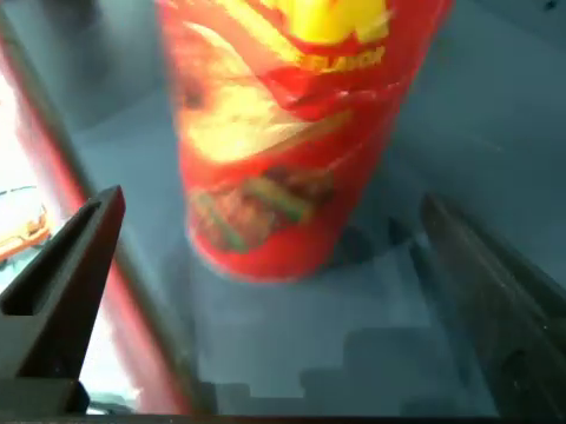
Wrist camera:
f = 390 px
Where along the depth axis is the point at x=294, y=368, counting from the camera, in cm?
16.8 cm
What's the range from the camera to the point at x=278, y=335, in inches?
6.9 in
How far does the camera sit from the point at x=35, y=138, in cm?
20.8 cm
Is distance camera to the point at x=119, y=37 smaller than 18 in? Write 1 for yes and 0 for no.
1
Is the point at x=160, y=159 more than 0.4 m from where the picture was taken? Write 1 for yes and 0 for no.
0
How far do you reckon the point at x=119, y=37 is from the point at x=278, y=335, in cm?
23.0 cm
